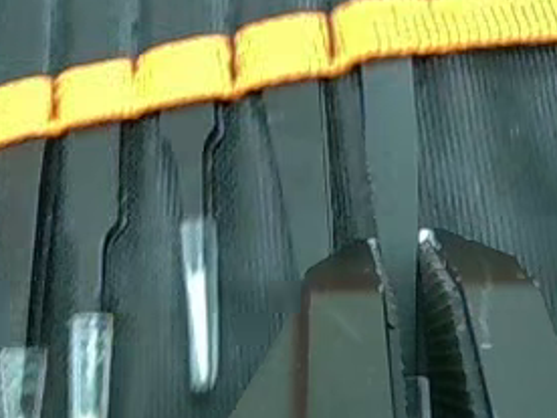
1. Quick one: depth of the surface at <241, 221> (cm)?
about 11.8 cm
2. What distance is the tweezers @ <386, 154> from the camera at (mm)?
about 112 mm
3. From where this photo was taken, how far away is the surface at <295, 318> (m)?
about 0.076 m
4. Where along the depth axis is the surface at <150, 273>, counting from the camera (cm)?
about 11.9 cm
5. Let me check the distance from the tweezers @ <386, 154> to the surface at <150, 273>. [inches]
about 1.5 in
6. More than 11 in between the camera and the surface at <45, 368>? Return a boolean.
false
